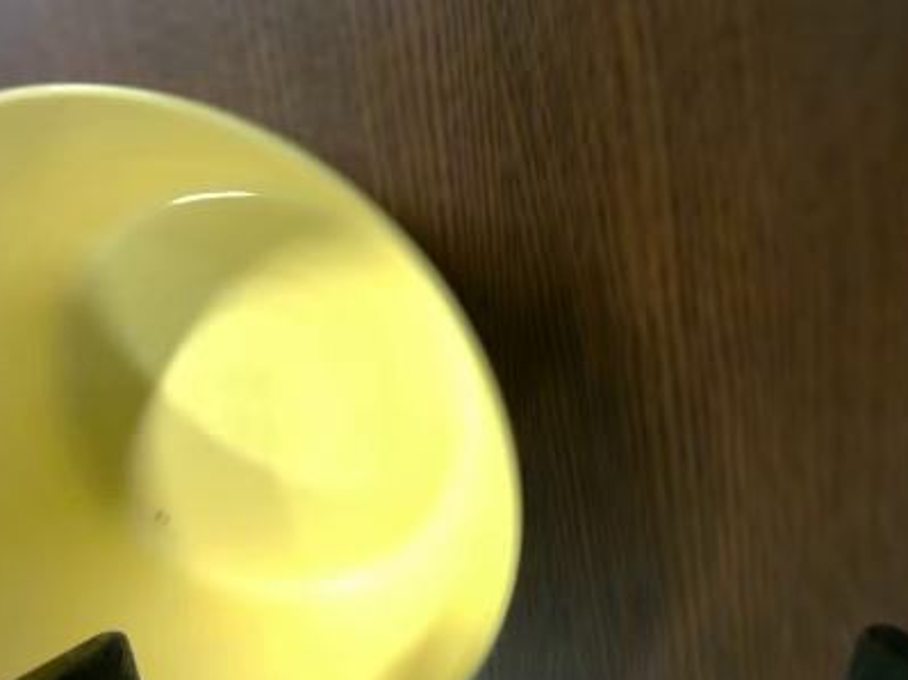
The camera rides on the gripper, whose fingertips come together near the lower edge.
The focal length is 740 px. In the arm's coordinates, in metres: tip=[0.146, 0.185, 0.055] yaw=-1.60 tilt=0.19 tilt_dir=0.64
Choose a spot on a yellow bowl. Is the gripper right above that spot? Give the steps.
Yellow bowl: pixel (144, 415)
Going straight down, the gripper lands at: (536, 475)
Gap right in the image ~ -0.085 m
Gap up in the image ~ 0.011 m
Image right, in the arm's axes = (cos(yaw), sin(yaw)) = (cos(-1.60), sin(-1.60)) = (-0.029, -1.000)
Image up, in the arm's axes = (-sin(yaw), cos(yaw)) = (1.000, -0.029)
Move = gap right * image right + gap up * image up = -0.085 * (-0.029, -1.000) + 0.011 * (1.000, -0.029) = (0.013, 0.085) m
Goal = tip + move = (0.146, 0.185) + (0.013, 0.085) = (0.159, 0.270) m
Length of the move = sqrt(0.013**2 + 0.085**2) = 0.086 m
Lined up (within 0.02 m)? 0.086 >= 0.02, so no
